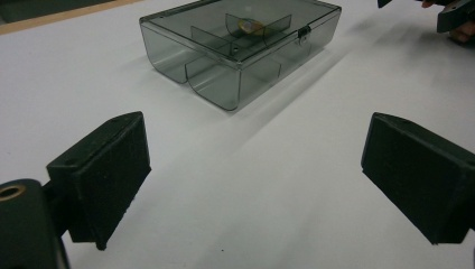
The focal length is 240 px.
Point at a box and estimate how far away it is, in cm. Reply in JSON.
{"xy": [226, 45], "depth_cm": 24.7}
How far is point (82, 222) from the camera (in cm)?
6.3
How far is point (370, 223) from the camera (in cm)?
14.1
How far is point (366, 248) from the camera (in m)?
0.131
